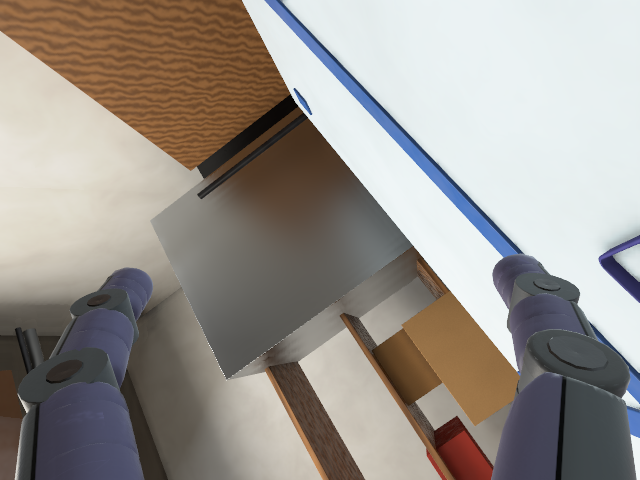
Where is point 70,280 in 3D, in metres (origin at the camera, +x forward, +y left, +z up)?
(2.700, 1.926, -0.313)

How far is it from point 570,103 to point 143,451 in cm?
401.1

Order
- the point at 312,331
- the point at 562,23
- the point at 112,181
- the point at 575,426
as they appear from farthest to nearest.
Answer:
1. the point at 112,181
2. the point at 312,331
3. the point at 562,23
4. the point at 575,426

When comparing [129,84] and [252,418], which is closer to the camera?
[129,84]

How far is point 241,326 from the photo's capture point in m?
1.672

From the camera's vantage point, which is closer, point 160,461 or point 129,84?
point 129,84

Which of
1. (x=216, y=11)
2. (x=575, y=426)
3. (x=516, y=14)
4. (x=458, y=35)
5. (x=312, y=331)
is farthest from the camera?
(x=312, y=331)

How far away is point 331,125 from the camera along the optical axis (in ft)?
3.185

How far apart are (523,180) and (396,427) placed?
303.0 centimetres

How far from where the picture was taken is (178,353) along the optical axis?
3541mm

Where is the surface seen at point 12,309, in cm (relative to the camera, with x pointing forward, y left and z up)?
(260.1, 228.6, -51.7)

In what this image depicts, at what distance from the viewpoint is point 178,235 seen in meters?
1.909

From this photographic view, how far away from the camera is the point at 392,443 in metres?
2.829

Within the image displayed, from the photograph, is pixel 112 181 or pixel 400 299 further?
pixel 400 299

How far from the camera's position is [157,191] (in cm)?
247.1

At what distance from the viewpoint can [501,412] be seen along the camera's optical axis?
105.89 inches

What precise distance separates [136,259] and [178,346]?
111.2 cm

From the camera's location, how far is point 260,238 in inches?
69.70

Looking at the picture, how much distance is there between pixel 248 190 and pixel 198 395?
8.025ft

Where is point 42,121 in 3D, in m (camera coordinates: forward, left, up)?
(1.698, 1.347, 0.575)

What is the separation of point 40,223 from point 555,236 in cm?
266.0

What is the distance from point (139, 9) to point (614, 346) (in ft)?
5.248

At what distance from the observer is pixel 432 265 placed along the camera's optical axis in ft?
3.283
